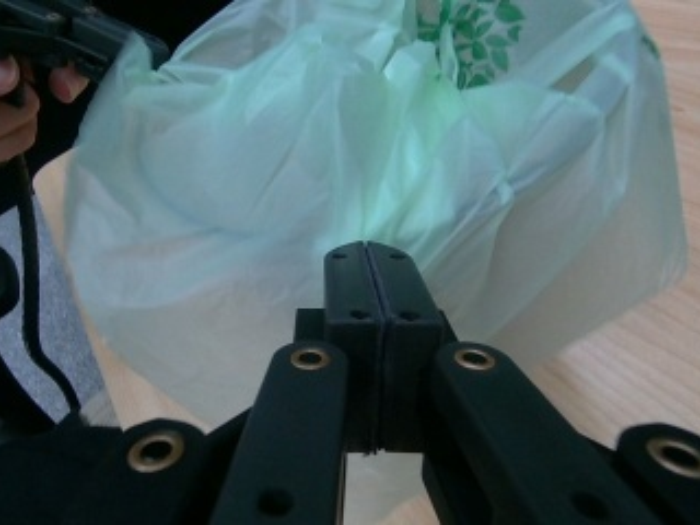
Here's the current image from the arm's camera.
> Depth of the point at x=86, y=462 from the viewer?
(a) 30.7 centimeters (b) 65.2 centimeters (c) 14.4 centimeters (d) 138.7 centimeters
a
> How far into the scene is the bag at x=346, y=141, counting from the camera?
(a) 15.2 centimeters (b) 37.8 centimeters (c) 24.0 centimeters
a
> So how far away from us is the point at x=248, y=467 in this picture?
(a) 17.2 centimeters (b) 5.2 centimeters (c) 9.5 centimeters
b
> How far does the camera sit from the point at x=348, y=121?
(a) 47.5 centimeters (b) 8.7 centimeters (c) 26.9 centimeters (d) 15.3 centimeters
d
